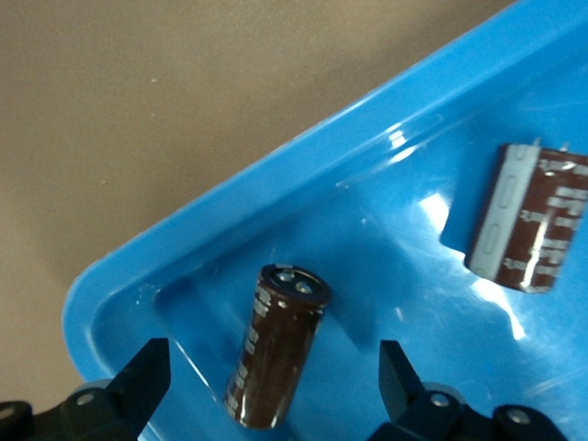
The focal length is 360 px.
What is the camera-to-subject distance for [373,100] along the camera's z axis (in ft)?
0.34

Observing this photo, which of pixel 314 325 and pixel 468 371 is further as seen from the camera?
pixel 468 371

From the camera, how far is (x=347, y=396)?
167mm

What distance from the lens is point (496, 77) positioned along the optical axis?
4.09 inches

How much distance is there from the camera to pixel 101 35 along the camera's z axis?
0.456 feet

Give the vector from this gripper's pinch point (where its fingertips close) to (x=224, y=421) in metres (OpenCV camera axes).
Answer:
(-0.025, 0.033, 0.006)

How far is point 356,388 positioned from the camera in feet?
0.54

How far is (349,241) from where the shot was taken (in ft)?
0.48

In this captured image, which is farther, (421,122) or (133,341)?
(133,341)

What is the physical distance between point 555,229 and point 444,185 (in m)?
0.04

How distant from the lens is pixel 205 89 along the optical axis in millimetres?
140

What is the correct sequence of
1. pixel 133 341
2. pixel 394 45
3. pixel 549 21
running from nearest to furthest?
pixel 549 21, pixel 394 45, pixel 133 341

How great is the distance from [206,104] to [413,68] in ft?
0.26

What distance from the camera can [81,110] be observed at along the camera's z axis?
0.15 m

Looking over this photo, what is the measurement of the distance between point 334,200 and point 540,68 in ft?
0.28

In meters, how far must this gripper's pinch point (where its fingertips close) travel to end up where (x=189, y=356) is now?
0.04

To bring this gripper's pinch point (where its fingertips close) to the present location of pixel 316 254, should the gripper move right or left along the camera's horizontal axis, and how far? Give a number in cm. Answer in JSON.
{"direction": "right", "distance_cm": 1.9}

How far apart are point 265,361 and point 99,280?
0.07 meters

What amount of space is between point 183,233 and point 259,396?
0.230 feet

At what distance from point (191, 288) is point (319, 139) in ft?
0.30

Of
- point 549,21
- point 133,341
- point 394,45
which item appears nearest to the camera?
point 549,21

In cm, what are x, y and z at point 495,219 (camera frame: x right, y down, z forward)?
(6.6, -0.2, 11.8)

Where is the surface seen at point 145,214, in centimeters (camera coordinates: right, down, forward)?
(-6.6, -0.4, 15.6)

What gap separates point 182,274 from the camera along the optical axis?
156 mm

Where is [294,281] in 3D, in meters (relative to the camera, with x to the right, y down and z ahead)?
(-0.001, 0.022, 0.138)

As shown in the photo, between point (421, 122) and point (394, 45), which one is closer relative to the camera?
point (421, 122)

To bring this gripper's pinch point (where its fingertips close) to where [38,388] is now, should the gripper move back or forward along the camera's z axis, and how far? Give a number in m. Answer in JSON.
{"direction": "forward", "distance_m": 0.023}
